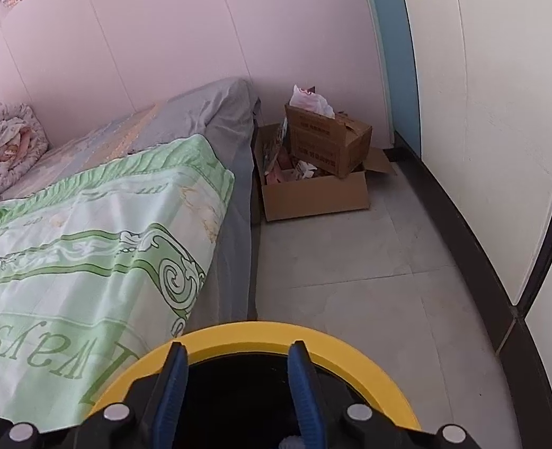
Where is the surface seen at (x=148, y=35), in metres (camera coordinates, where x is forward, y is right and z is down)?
(1.247, -0.553, -0.905)

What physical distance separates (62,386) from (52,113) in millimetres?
1762

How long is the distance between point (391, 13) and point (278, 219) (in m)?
0.964

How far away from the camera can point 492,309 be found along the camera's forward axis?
26.46 inches

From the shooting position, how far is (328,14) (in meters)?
1.194

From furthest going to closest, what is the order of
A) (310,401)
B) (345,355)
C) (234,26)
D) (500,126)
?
(234,26)
(500,126)
(345,355)
(310,401)

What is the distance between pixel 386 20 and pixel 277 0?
1.511ft

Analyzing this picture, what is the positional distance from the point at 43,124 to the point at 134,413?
79.24 inches

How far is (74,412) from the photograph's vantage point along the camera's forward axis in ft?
0.689

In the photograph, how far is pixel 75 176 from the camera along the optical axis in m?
0.765

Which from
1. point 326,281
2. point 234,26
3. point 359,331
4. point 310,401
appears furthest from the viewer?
point 234,26

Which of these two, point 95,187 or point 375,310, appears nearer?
point 95,187

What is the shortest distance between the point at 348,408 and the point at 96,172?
2.711ft

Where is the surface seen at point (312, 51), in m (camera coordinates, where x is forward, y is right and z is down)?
(1.307, 0.178, -0.776)

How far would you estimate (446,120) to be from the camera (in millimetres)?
833

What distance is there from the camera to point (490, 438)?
0.494 metres

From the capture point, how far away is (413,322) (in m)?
0.831

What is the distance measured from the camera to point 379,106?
1.435m

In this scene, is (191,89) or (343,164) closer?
(343,164)

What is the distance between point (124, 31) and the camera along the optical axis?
1219 mm

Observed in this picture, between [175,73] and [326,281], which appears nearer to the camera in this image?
[326,281]

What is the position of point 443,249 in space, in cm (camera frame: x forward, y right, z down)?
(102.9, 58.6, 6.9)

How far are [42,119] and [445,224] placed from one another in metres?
2.038
